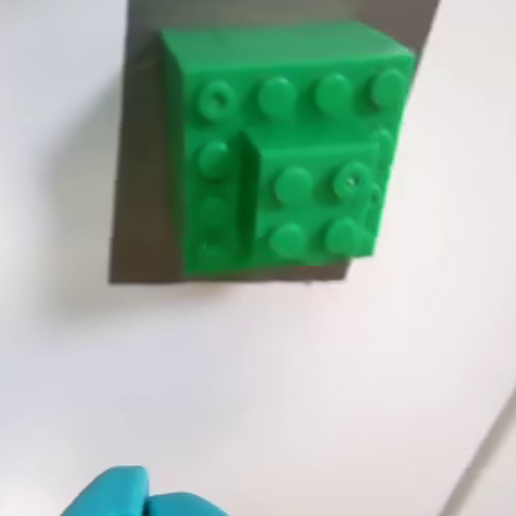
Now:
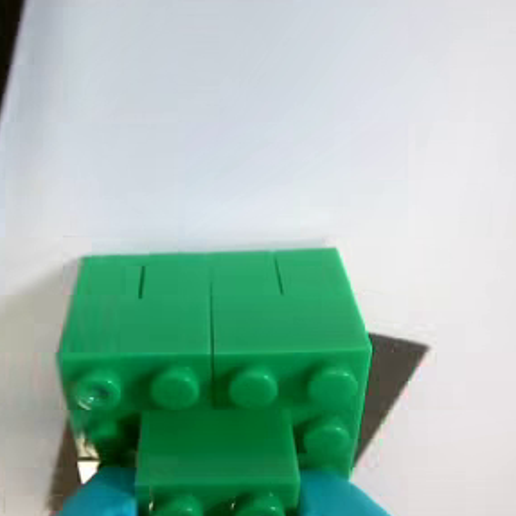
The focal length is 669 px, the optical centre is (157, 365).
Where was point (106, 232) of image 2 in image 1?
out of view
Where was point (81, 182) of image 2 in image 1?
out of view
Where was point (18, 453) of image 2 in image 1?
[78, 175]
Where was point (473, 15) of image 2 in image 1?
out of view
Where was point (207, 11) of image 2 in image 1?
out of view
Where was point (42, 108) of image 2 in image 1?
out of view
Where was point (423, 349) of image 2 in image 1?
out of view
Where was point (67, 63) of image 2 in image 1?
out of view
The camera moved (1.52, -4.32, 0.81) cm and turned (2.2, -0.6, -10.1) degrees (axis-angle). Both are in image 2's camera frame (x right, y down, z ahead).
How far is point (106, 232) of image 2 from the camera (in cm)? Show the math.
Match in image 1: out of view, so can't triangulate
Estimated depth ≈ 8.2 cm
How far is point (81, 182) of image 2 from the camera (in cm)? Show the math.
Match in image 1: out of view, so can't triangulate
Estimated depth ≈ 7.7 cm
